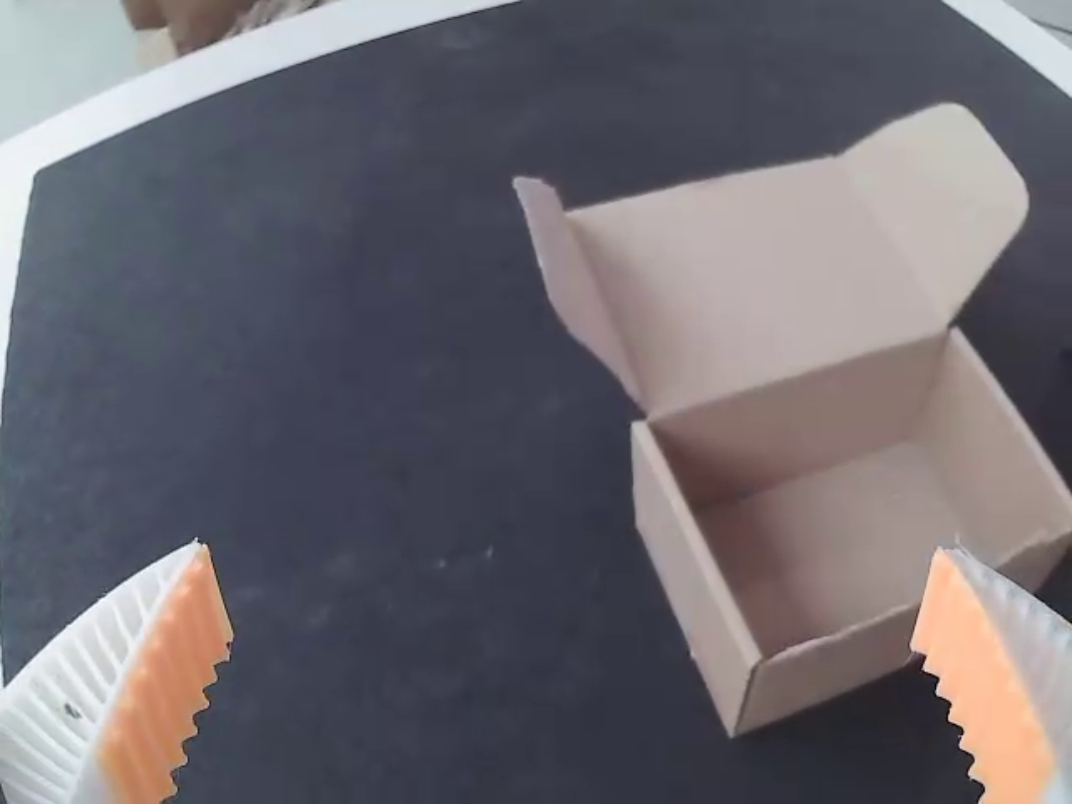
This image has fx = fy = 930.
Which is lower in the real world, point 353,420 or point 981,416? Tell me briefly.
It's point 353,420.
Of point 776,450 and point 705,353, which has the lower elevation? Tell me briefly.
Point 776,450 is lower.
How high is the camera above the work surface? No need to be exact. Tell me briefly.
The camera is at 406 millimetres.
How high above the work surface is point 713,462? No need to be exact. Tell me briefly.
Its height is 42 millimetres.
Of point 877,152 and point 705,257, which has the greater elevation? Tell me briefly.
It's point 877,152.
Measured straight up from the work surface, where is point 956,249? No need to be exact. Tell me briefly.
It's 128 millimetres up.
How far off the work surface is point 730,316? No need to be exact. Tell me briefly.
It's 98 millimetres up.
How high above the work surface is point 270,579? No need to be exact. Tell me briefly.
It's 0 millimetres up.
